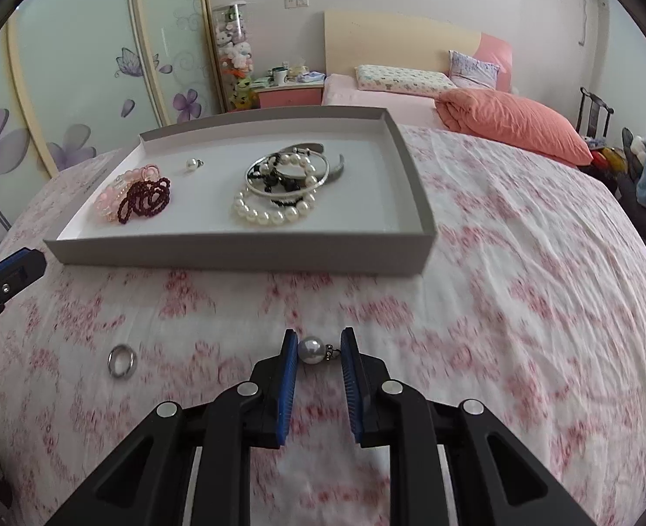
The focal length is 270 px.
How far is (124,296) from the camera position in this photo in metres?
0.147

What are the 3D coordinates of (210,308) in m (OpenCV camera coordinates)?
(-0.063, 0.025, 0.141)

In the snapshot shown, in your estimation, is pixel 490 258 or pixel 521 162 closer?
pixel 490 258

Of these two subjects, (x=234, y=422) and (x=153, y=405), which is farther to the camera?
(x=153, y=405)

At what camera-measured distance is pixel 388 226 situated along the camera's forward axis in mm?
176

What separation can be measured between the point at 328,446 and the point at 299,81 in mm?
1954

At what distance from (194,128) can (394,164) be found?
0.244 meters

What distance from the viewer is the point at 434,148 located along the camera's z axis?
0.260 m

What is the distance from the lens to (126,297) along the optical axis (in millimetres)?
146

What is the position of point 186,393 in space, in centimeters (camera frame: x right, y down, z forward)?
(-6.8, 6.4, 10.9)

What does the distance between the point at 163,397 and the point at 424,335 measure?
0.139m

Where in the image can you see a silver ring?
(121,362)

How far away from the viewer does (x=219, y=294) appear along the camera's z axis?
0.147 metres

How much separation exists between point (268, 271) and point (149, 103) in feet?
5.086

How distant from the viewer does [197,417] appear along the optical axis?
2.60 inches

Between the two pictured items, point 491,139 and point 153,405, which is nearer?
point 153,405

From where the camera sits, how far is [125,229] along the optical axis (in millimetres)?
192

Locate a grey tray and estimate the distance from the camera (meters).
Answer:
(242, 251), 0.139 meters

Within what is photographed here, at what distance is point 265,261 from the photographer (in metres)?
0.145
